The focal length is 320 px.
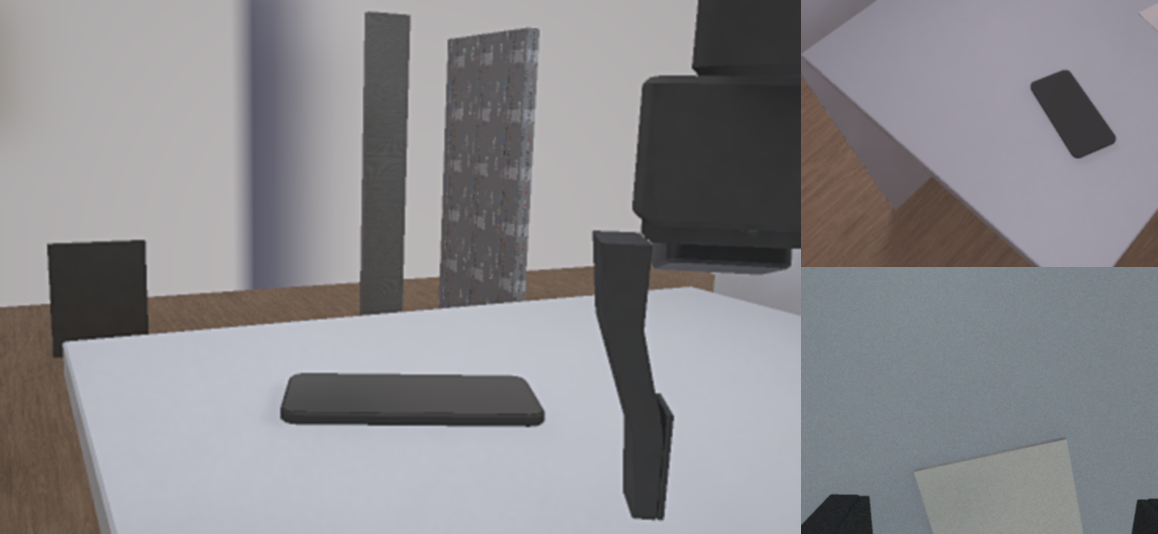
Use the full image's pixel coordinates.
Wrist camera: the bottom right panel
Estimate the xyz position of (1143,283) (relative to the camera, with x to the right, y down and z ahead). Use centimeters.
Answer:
(5.7, -4.1, 11.3)

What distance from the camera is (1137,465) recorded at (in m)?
0.130

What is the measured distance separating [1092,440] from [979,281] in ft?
0.244

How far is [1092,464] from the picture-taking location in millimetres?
130

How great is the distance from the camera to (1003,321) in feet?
0.383

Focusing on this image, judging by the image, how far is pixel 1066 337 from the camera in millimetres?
118

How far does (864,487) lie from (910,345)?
0.205ft

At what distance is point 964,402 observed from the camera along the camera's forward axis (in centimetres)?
12.4

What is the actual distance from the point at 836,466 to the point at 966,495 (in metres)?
0.055

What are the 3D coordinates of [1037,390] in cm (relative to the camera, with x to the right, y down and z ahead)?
(2.2, -0.4, 12.3)

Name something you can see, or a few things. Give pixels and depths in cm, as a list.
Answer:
- tile [1005,506]: 13.2 cm

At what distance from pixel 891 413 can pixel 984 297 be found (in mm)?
56

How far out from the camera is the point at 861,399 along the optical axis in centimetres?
12.4

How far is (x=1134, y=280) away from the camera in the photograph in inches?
4.46

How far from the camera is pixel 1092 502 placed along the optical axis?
134 millimetres
